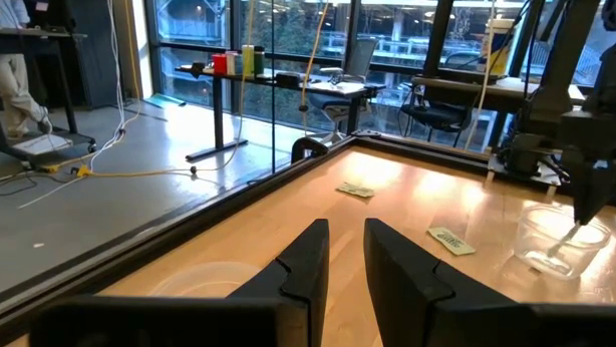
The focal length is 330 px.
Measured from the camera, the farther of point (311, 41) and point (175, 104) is point (175, 104).
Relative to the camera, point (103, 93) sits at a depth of 405 cm.
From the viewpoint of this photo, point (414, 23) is 311 cm away.
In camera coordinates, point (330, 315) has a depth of 31 cm.
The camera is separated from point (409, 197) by 57 cm.
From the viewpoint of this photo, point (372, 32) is 331 cm away.
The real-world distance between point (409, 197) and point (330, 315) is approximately 32 cm.
